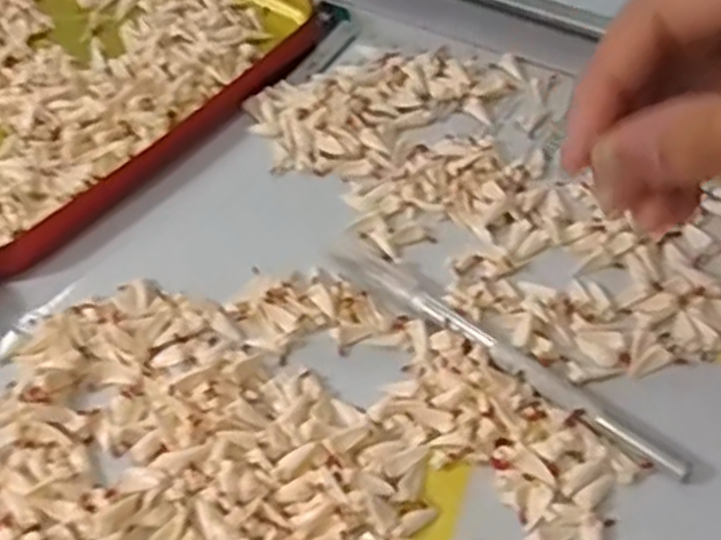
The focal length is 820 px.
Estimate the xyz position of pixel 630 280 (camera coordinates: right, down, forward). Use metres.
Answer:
(0.095, 0.004, 0.292)

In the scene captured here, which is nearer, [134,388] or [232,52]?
[134,388]

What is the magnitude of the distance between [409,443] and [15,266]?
0.17 metres

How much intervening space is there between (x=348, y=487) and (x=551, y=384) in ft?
0.24

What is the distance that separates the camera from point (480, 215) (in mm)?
312

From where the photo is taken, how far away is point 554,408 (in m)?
0.26

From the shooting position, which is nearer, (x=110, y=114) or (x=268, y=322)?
(x=268, y=322)

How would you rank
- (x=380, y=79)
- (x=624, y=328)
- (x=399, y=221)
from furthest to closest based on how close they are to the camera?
(x=380, y=79), (x=399, y=221), (x=624, y=328)

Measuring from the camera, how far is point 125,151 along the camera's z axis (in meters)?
0.34

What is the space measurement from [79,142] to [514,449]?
0.22m

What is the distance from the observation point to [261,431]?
0.857 ft

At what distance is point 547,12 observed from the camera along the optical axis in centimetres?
35.8

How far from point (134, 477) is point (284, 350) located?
66mm

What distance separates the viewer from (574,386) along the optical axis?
26.5 cm

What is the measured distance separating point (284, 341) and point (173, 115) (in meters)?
0.12

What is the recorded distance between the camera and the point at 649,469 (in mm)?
248

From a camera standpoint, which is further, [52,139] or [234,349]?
[52,139]

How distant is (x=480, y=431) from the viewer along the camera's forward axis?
252 millimetres

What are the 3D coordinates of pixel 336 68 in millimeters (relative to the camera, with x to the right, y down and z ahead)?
(-11, -88, 370)

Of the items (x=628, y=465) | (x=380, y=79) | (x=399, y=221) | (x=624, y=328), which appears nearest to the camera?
(x=628, y=465)

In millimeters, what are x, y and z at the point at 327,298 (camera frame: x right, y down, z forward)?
(-12, 11, 287)

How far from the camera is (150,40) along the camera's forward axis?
37.6 centimetres
